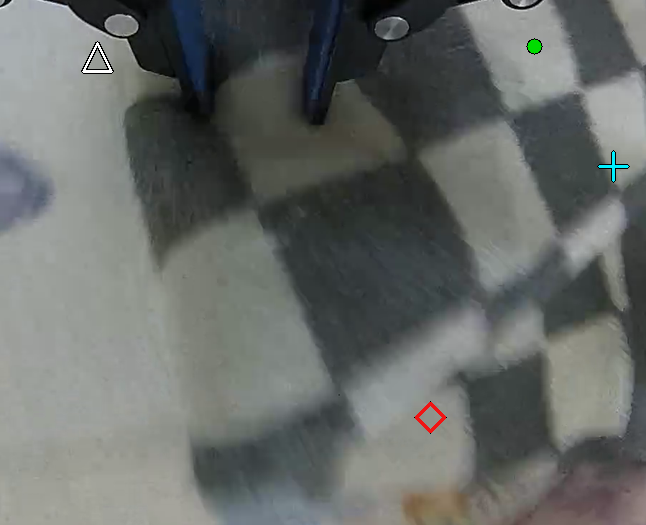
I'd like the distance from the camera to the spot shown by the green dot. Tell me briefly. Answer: It's 0.132 meters away.
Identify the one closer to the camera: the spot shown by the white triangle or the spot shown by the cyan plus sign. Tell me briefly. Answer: Going with the spot shown by the white triangle.
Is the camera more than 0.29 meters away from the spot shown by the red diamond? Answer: No
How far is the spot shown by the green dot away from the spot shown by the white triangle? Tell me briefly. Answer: It's about 0.144 meters.
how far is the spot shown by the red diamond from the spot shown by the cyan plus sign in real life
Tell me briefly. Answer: Looks like 0.119 meters.
